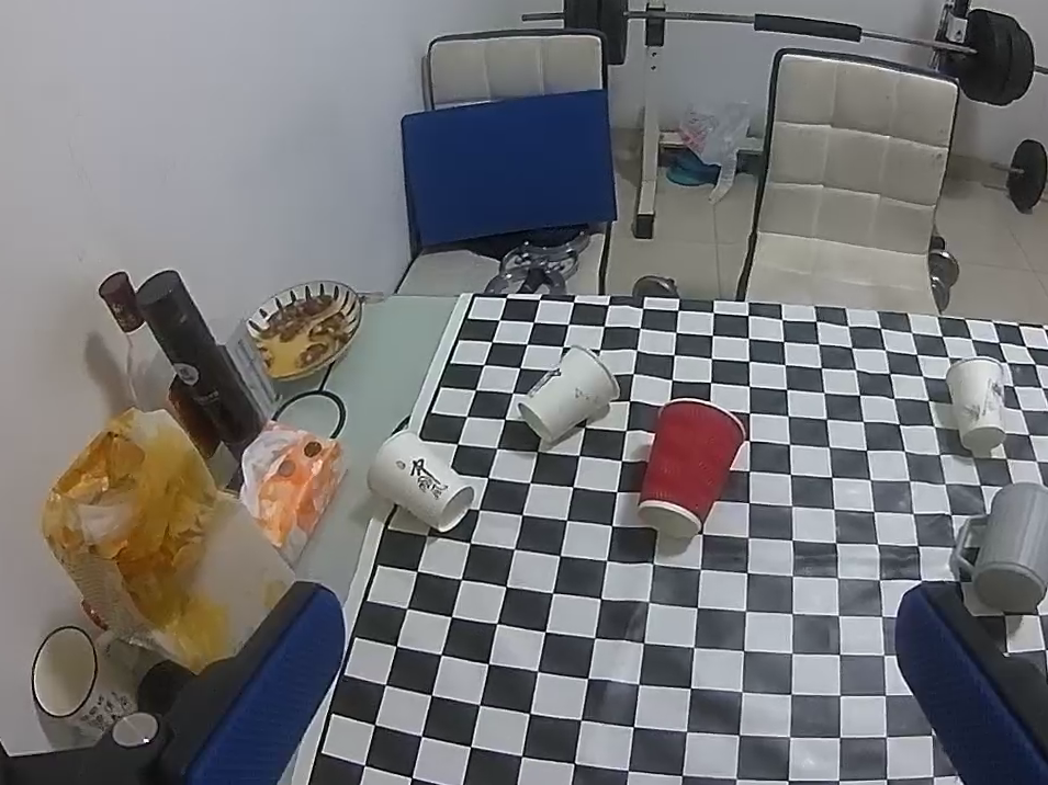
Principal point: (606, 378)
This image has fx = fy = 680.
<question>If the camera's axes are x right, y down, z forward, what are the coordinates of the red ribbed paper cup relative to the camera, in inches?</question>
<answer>[3.1, 1.9, 24.5]</answer>
